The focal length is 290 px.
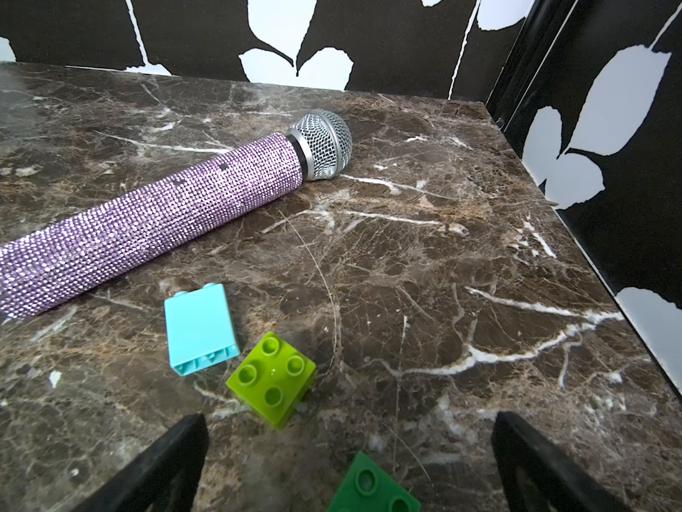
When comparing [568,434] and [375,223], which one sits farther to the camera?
[375,223]

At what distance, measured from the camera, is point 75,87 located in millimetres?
302

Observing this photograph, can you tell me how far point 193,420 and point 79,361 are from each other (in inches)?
4.57

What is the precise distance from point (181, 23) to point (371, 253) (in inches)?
13.28

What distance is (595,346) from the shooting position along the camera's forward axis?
0.193 meters

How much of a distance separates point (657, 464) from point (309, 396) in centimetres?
19.7

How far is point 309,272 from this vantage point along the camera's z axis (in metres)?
0.203

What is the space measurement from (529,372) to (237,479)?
0.176 metres

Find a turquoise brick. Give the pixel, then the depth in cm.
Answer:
(201, 332), 15.5 cm

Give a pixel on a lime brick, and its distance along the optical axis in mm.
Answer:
(272, 379), 142 mm

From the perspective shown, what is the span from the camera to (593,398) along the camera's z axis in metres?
0.172

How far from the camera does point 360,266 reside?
0.211 meters

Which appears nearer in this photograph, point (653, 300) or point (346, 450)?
point (346, 450)

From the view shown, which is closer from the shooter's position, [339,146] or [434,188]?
[339,146]

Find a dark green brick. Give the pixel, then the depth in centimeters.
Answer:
(371, 488), 12.0 centimeters

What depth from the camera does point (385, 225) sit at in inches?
9.36

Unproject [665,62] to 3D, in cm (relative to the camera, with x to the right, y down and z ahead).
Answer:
(27.7, -15.4, 24.5)

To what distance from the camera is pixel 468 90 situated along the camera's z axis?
1.345ft

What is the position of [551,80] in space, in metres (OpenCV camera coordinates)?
(0.259, -0.200, 0.353)

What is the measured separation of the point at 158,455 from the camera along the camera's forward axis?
0.074m

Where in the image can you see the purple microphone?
(139, 230)
